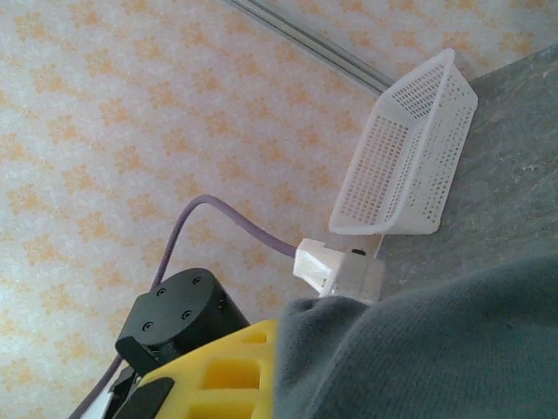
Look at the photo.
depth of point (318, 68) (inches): 31.7
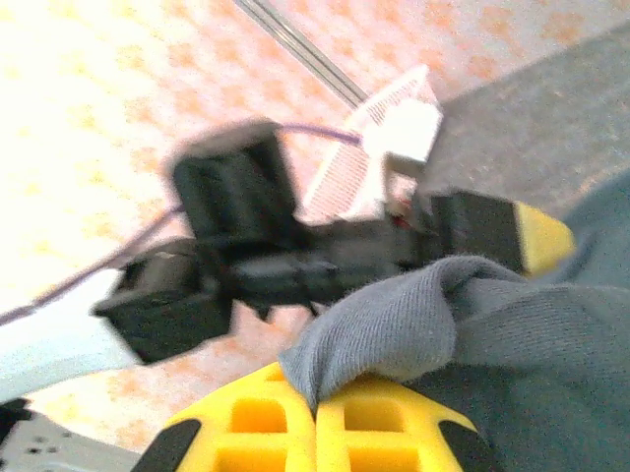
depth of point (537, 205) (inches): 18.1
